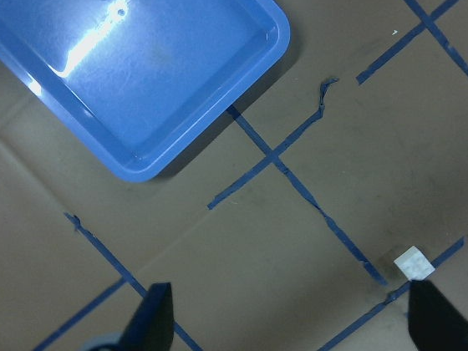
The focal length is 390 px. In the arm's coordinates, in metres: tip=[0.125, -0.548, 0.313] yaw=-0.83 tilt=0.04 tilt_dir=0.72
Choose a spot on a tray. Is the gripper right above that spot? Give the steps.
Tray: pixel (136, 43)
Where the gripper would land: (270, 180)
Error right in the picture: about -0.154 m
Error up in the picture: about 0.167 m
Picture right, in the arm's axes = (cos(yaw), sin(yaw)) = (cos(-0.83), sin(-0.83)) = (0.675, -0.738)
Picture up, in the arm's axes = (-sin(yaw), cos(yaw)) = (0.738, 0.675)
Move = error right * picture right + error up * picture up = -0.154 * (0.675, -0.738) + 0.167 * (0.738, 0.675) = (0.019, 0.226) m
Target = tip + move = (0.125, -0.548) + (0.019, 0.226) = (0.144, -0.322) m
Length of the move = sqrt(0.019^2 + 0.226^2) = 0.227 m
Lined up (within 0.02 m)? 0.227 >= 0.02, so no
